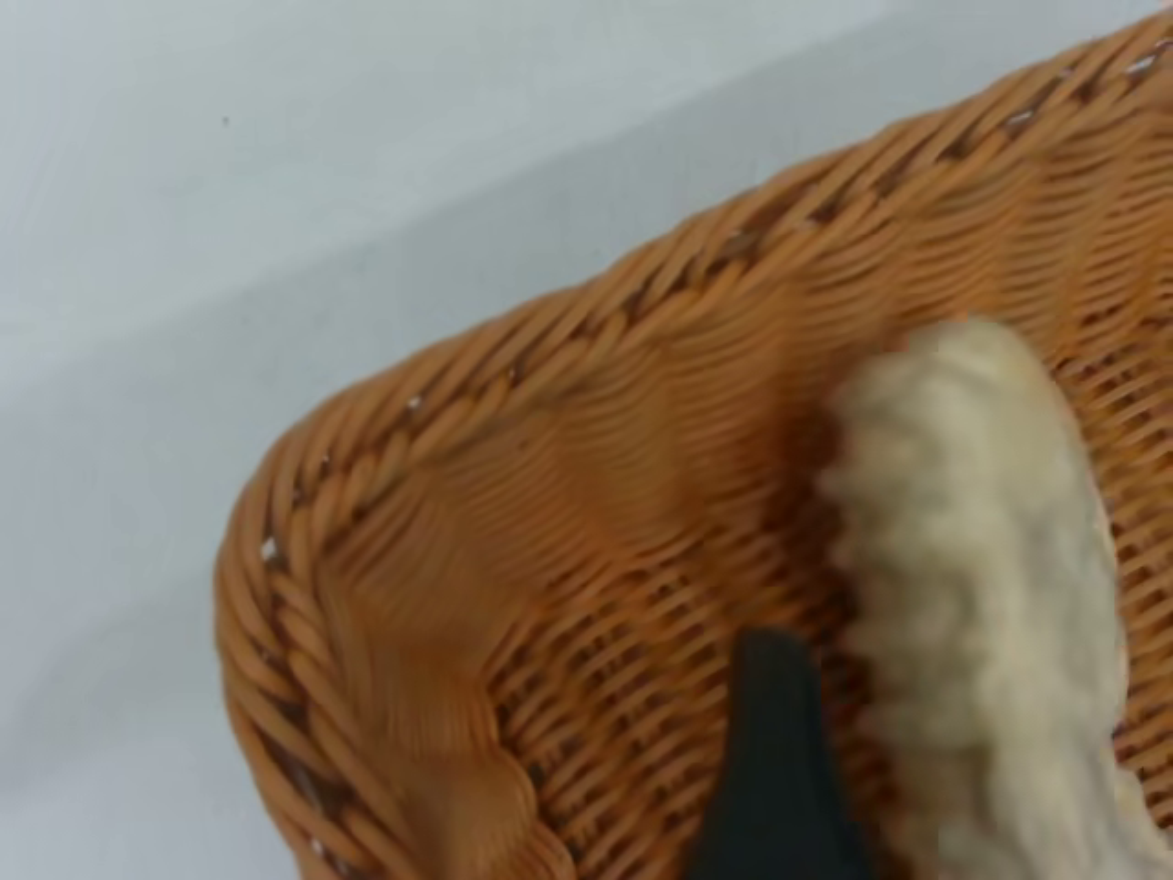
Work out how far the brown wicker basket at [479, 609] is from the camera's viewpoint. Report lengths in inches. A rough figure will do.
9 inches

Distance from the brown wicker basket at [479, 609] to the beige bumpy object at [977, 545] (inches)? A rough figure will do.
4 inches

